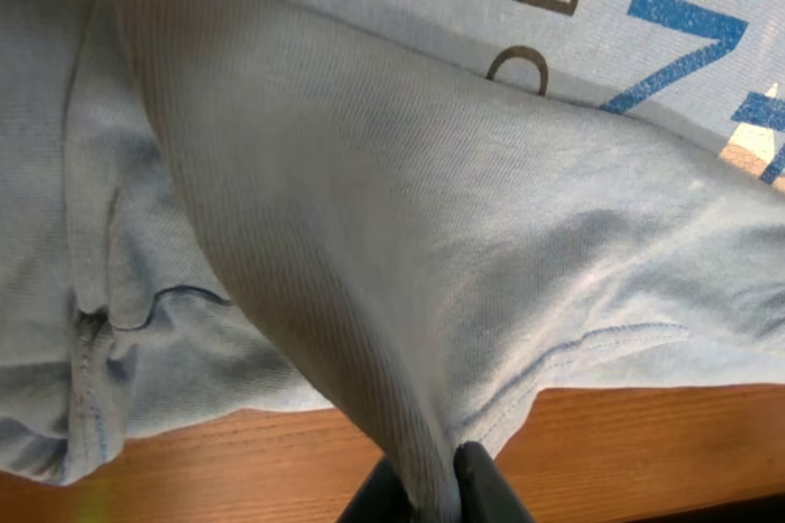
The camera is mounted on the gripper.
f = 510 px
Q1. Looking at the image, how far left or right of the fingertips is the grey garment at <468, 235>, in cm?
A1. 0.7 cm right.

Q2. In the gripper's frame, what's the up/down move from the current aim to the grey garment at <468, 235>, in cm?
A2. 2.9 cm up.

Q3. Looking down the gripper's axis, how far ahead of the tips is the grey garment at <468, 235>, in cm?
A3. 4.1 cm.

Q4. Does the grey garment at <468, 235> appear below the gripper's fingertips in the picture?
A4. No.

